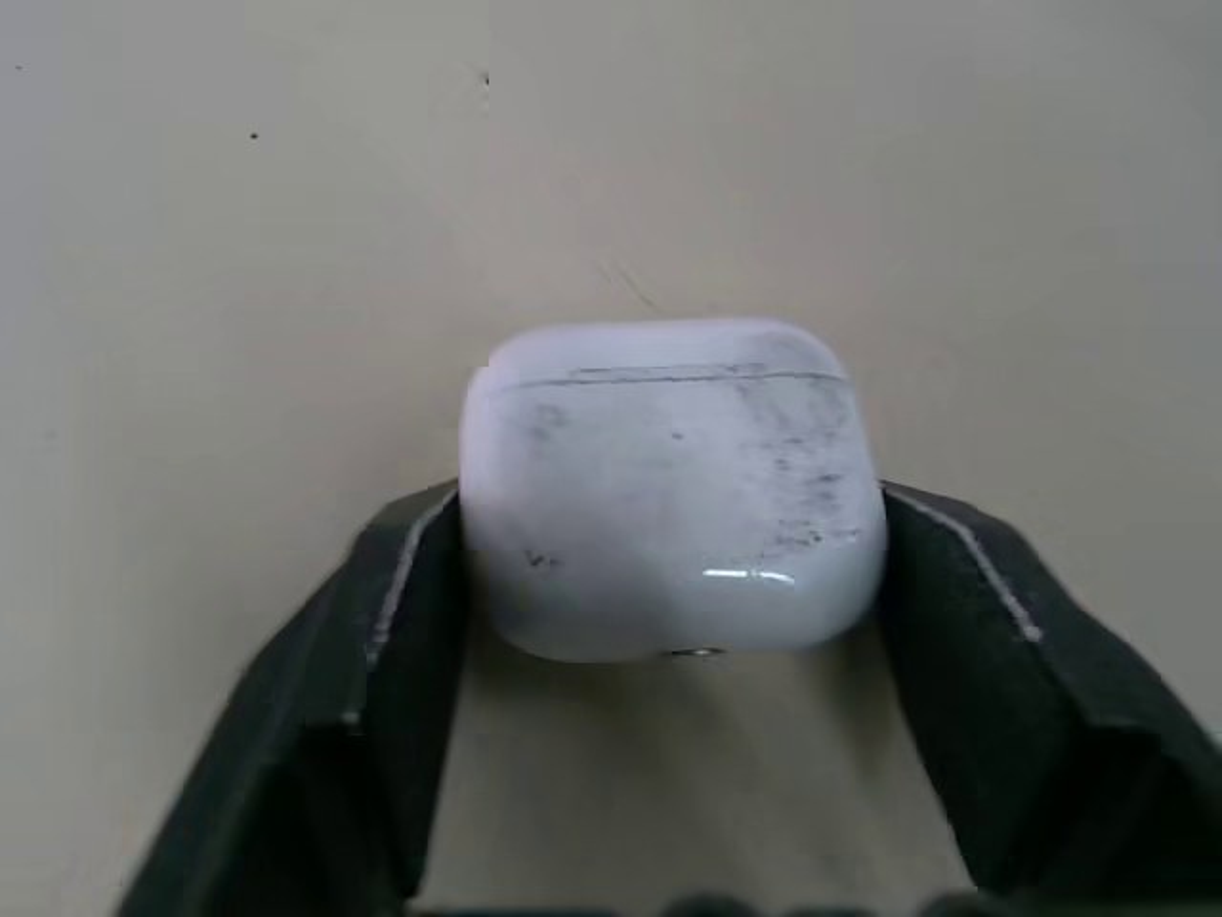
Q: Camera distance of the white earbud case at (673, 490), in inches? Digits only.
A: 3.2
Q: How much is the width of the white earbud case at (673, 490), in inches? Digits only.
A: 1.8
